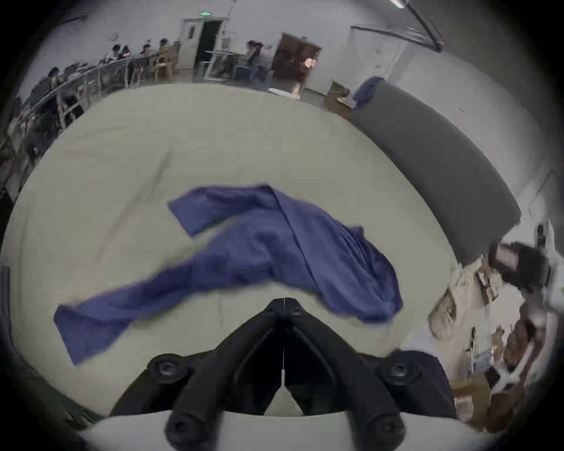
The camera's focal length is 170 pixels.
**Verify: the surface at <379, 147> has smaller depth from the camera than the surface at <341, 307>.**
Nope.

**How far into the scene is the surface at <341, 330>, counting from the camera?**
22.7 cm.

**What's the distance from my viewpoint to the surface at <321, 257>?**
26.9 cm.

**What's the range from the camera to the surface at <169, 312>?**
16.5 cm.

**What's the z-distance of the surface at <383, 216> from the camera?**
45.9 cm.

